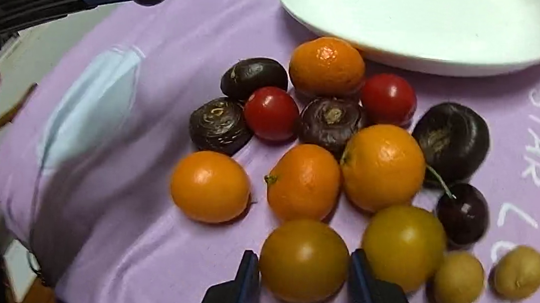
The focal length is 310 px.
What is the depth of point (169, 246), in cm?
15.3
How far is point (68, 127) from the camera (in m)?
0.225
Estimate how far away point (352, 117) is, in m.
0.160
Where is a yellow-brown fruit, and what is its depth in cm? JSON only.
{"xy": [304, 261], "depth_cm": 10.9}
